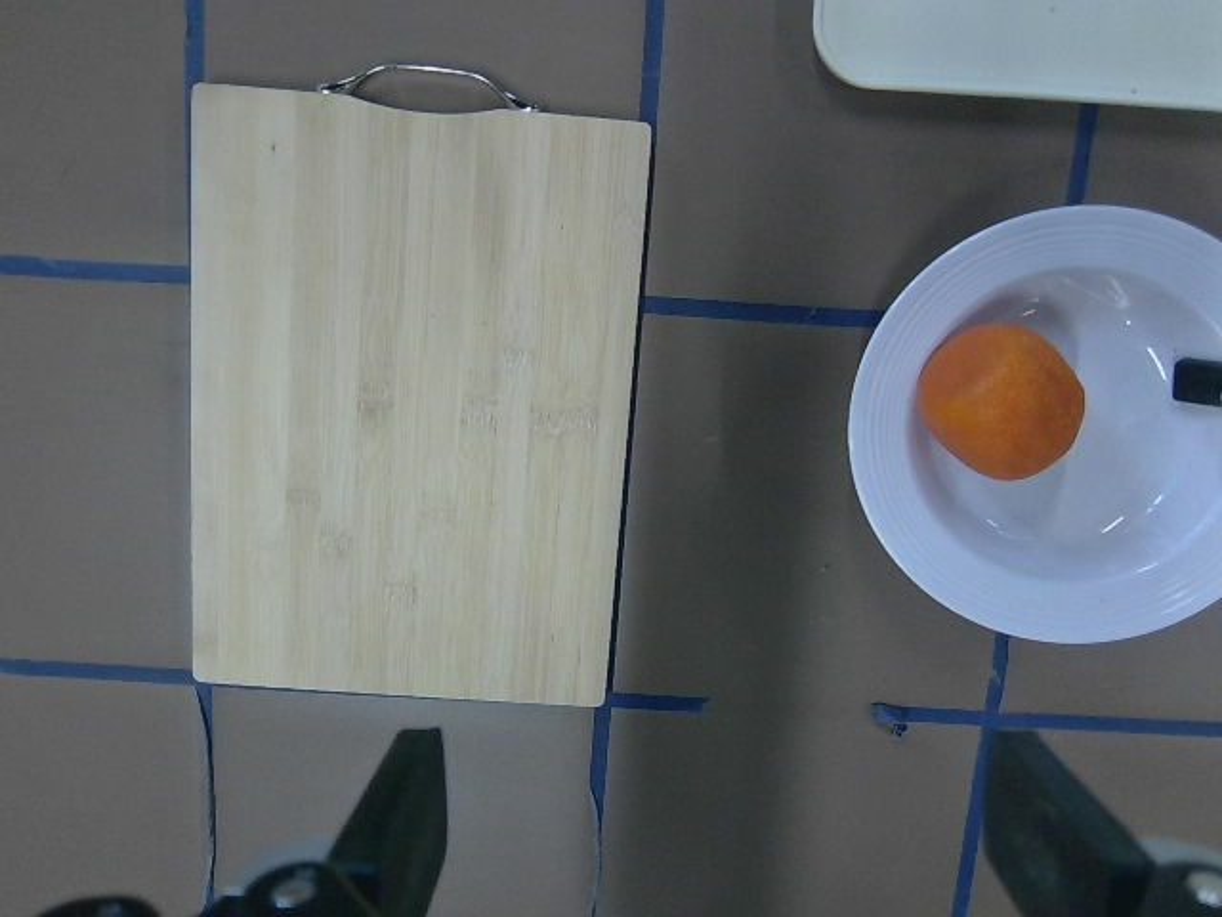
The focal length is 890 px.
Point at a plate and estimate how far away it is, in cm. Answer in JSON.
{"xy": [1096, 549], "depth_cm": 52.3}
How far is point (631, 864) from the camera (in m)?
0.563
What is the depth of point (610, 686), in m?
0.540
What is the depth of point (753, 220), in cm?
49.3
